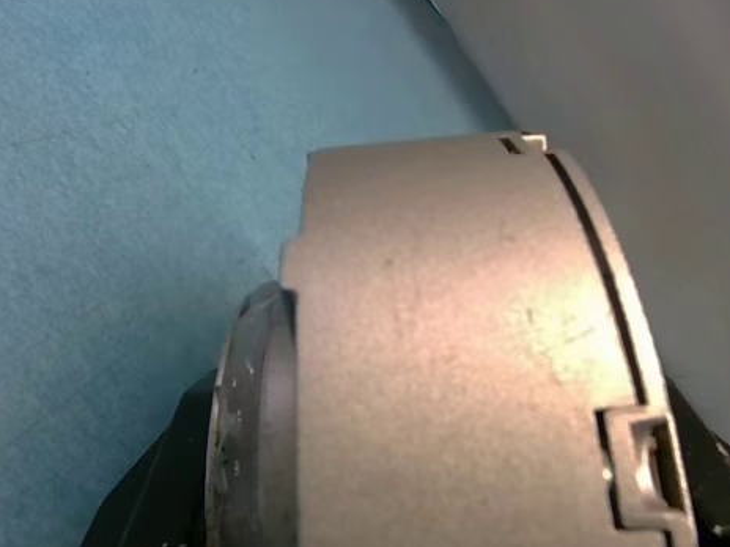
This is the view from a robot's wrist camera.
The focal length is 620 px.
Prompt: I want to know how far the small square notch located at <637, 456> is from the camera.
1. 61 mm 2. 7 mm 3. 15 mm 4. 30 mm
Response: 1

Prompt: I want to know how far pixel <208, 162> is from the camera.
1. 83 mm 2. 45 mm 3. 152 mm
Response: 3

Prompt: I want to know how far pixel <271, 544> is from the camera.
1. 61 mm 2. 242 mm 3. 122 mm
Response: 1

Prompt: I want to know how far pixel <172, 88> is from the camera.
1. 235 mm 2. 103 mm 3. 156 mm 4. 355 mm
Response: 3

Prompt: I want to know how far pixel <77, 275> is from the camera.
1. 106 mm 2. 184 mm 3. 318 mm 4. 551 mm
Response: 1

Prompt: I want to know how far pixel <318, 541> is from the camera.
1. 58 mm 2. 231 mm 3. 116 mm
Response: 1

